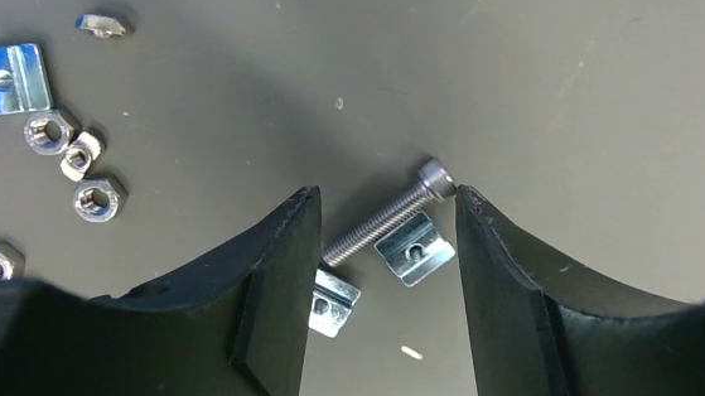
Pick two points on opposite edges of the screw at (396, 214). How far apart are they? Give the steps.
True size ~ 4.8 cm
Opposite edges: (335, 266), (447, 172)
Size in the image = sqrt((447 - 335)**2 + (266 - 172)**2) = 146 px
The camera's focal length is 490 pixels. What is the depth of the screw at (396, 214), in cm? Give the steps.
Depth = focal length * true size / size in the image = 490 * 4.8 / 146 = 16.1 cm
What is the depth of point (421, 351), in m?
0.170
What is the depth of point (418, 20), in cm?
15.0
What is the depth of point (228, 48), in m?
0.149
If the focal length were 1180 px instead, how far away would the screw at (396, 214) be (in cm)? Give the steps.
Depth = focal length * true size / size in the image = 1180 * 4.8 / 146 = 38.8 cm
